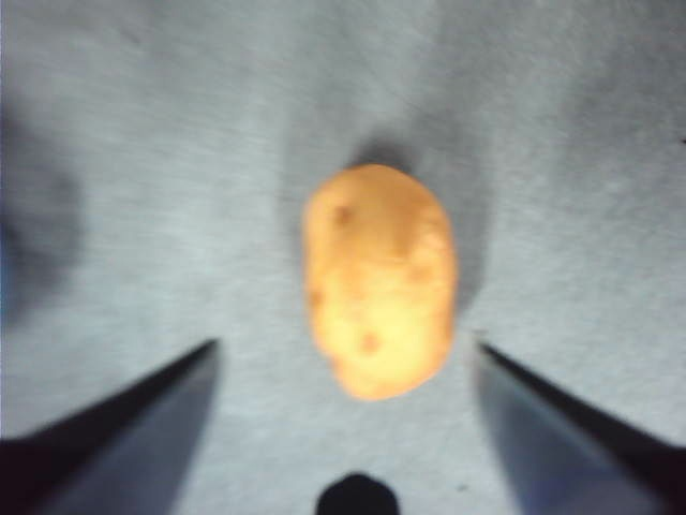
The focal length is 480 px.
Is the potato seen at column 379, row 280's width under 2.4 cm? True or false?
false
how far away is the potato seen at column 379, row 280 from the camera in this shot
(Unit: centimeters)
16.9 cm
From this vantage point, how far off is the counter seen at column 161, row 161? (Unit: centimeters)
23.9 cm
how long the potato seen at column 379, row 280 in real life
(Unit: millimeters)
93 mm
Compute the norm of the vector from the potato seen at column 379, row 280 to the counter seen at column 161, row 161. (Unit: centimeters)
13.7 cm
